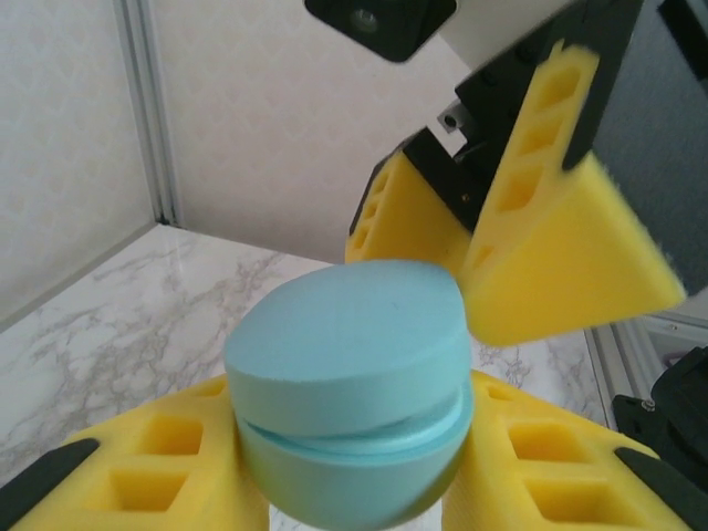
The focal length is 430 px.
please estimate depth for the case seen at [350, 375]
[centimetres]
The case seen at [350, 375] lies at roughly 5.1 cm from the camera.
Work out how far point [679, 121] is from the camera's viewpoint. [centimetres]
The scene depth at point [679, 121] is 7.8 cm.
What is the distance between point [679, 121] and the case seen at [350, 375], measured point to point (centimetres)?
The distance from point [679, 121] to the case seen at [350, 375] is 7.7 cm.
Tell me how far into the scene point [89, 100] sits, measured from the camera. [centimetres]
The z-distance from the camera to point [89, 100] is 60.0 cm.
